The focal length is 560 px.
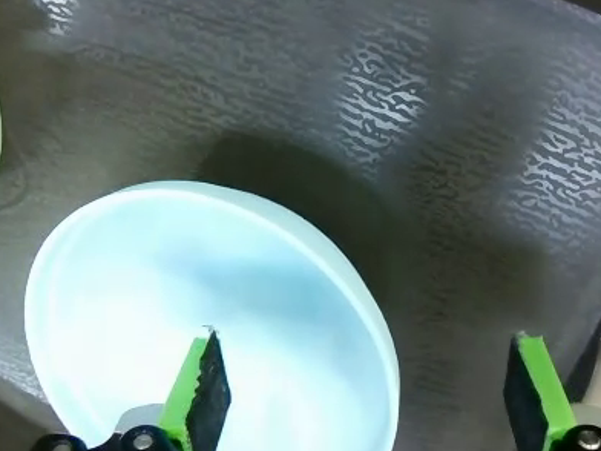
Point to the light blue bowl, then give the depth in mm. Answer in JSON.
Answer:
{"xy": [295, 352], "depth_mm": 163}

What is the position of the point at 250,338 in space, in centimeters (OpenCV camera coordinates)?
(-1.5, 3.4, 16.8)

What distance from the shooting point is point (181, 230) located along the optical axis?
0.155 meters

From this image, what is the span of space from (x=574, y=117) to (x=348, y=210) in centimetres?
7.5

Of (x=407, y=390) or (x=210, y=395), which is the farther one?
(x=407, y=390)

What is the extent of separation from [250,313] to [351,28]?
0.292ft

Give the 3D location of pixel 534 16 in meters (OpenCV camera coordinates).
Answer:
(0.064, -0.057, 0.137)

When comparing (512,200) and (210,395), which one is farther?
(512,200)

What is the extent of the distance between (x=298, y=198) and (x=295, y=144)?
1.8 cm

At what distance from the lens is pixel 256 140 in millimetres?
177

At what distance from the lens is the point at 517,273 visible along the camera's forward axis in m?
0.164

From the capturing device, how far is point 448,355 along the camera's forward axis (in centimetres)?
18.2

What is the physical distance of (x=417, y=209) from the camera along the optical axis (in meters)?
0.168

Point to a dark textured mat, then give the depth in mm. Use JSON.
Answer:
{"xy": [368, 74], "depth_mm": 158}

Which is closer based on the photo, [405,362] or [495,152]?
[495,152]

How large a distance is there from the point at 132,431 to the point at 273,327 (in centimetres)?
7.0

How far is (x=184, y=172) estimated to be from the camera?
190 mm

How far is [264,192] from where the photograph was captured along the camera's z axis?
182 millimetres

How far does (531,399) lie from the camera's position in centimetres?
11.1
